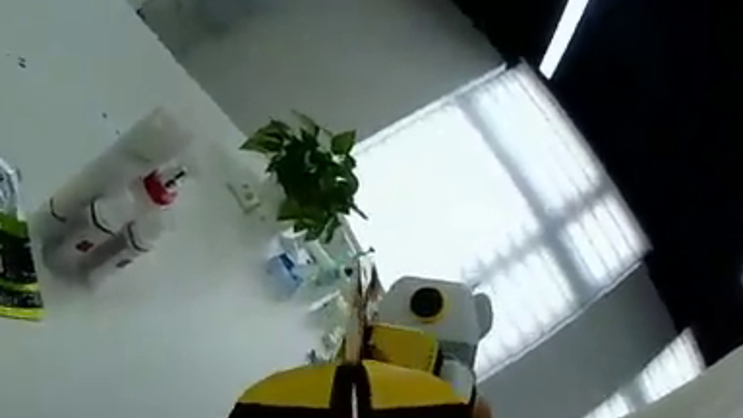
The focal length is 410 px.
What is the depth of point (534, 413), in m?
2.125
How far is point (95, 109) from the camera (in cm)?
54.1
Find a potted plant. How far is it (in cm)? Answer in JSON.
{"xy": [312, 163], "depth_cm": 109.8}
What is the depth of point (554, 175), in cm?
257.0
